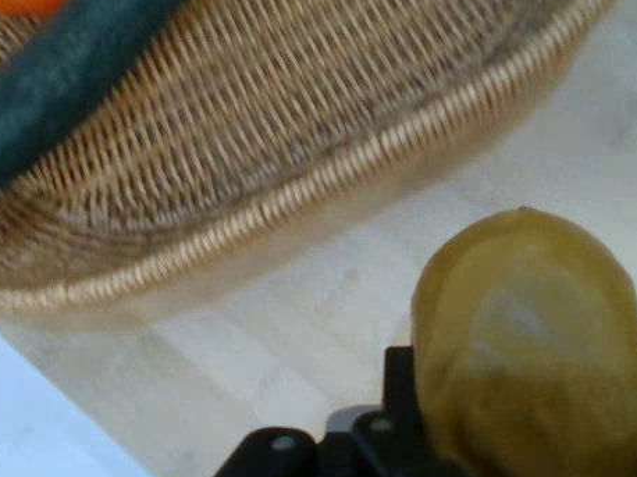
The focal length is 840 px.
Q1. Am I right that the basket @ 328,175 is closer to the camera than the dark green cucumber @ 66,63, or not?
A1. Yes.

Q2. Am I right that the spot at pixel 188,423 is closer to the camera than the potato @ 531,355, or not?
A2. No.

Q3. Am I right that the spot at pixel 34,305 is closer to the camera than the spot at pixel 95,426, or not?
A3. Yes.

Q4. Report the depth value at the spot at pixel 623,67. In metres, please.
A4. 0.323

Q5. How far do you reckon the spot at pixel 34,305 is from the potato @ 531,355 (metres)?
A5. 0.194

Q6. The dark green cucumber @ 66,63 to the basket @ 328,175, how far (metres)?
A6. 0.119

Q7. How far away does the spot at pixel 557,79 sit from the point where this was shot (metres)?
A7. 0.328

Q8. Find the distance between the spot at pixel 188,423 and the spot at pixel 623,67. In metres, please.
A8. 0.219

